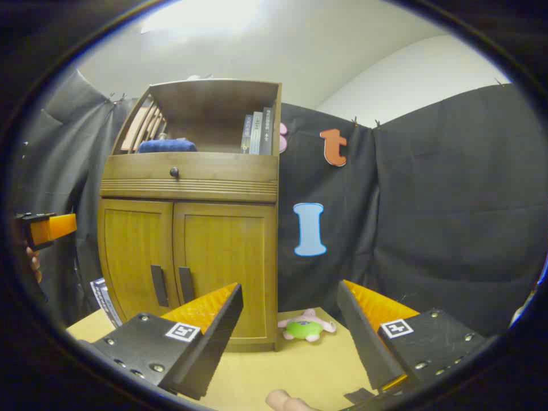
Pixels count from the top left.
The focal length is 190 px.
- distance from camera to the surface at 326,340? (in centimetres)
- The depth is 50.2 cm.
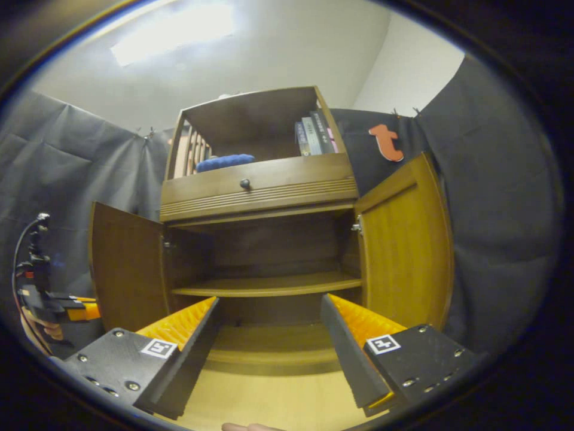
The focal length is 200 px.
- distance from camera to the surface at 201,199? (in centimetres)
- The depth is 48.0 cm.
